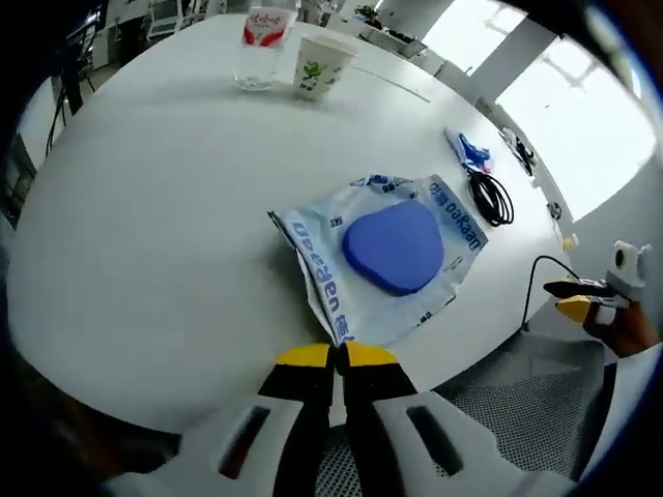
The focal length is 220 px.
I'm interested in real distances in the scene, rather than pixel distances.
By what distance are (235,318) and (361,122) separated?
26.1 cm

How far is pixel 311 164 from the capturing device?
7.31 inches

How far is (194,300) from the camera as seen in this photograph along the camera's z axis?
0.354 ft

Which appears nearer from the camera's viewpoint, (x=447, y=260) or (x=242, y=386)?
(x=242, y=386)

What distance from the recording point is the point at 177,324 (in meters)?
0.10

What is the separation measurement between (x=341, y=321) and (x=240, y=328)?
0.06 metres

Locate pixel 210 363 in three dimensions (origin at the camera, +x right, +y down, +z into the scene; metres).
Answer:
(-0.074, 0.068, 0.097)

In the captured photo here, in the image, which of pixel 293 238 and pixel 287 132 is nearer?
pixel 293 238

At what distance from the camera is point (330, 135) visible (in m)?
0.21

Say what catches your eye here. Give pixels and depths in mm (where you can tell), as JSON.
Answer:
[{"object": "paper cup", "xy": [323, 65], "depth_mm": 183}, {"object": "clear bottle", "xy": [264, 47]}]

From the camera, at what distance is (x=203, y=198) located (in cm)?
13.4

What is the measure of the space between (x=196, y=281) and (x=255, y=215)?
61 mm

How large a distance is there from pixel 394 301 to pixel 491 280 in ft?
0.58

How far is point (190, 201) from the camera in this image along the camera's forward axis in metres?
0.13

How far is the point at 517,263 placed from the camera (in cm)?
29.6

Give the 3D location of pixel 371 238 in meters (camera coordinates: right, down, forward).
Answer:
(0.024, -0.006, 0.159)

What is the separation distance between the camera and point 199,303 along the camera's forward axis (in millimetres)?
109

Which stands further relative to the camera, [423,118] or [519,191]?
[519,191]
